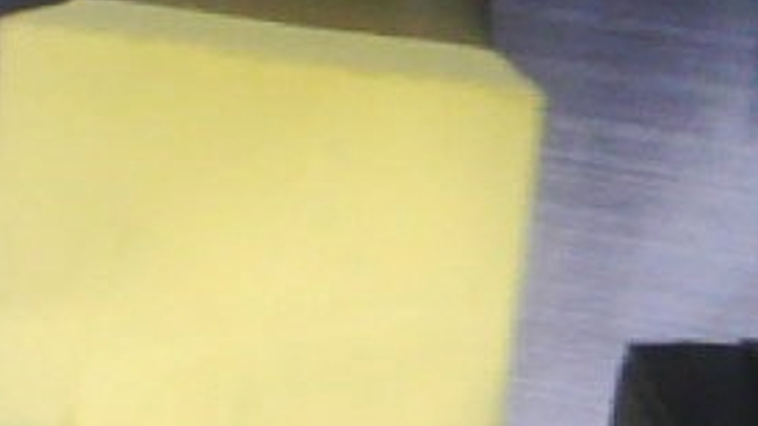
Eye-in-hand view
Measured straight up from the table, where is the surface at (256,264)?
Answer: 5.9 centimeters
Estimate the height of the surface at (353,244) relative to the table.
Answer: 5.9 centimeters
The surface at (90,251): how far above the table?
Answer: 5.9 centimeters
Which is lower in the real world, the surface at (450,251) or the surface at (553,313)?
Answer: the surface at (553,313)
